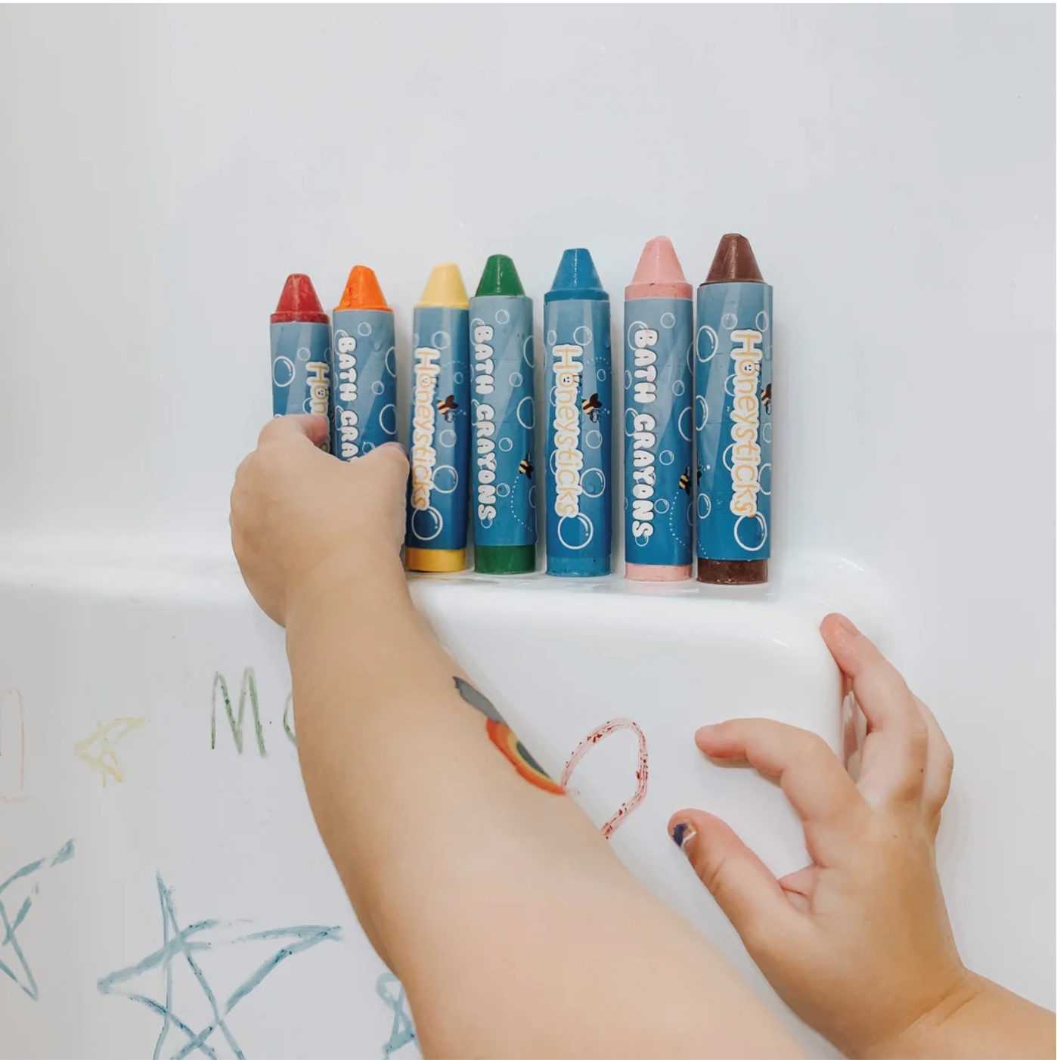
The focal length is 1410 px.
[request] The yellow-tipped crayon at (440, 427): how wide (centimetres)? Answer in JSON.
[reply] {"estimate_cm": 1.6}
[request] Work out how far the orange-tipped crayon at (363, 367) is from the green-tipped crayon at (501, 419). (Unit: centimetres) Answer in JSON.
[reply] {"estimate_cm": 4.6}
[request] the blue-tipped crayon at (578, 419) how wide
(Unit: centimetres) Answer in JSON.
[reply] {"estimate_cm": 1.8}
[request] how wide the bath crayon at (735, 419) is (centimetres)? Answer in JSON.
[reply] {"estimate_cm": 2.1}
[request] How long would the pink-tipped crayon at (656, 416) be if I held it up to a ruler (centimetres)? Answer in JSON.
[reply] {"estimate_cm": 9.7}
[request] Does the orange-tipped crayon at (363, 367) measure less than 3 cm from side to side? Answer in JSON.
[reply] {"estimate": true}
[request] Okay, and how long is the blue-tipped crayon at (578, 419) (centimetres)? Answer in JSON.
[reply] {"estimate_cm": 9.4}
